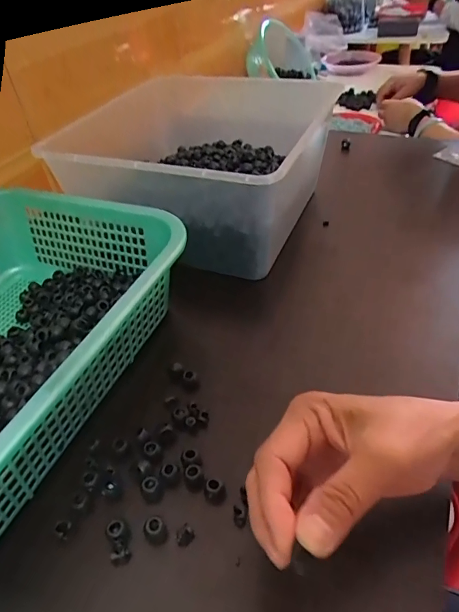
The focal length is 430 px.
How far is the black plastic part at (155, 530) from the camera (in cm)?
30.2
